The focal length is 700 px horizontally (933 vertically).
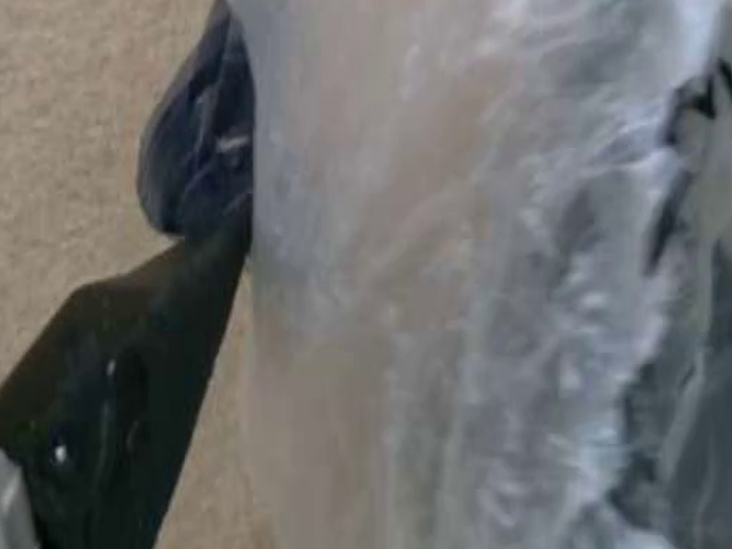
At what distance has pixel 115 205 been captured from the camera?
0.341 metres

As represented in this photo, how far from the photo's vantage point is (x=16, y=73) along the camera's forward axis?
1.142 feet

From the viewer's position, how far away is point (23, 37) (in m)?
0.351

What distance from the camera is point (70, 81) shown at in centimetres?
34.8

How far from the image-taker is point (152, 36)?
355 millimetres

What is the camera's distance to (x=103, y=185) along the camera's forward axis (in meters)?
0.342
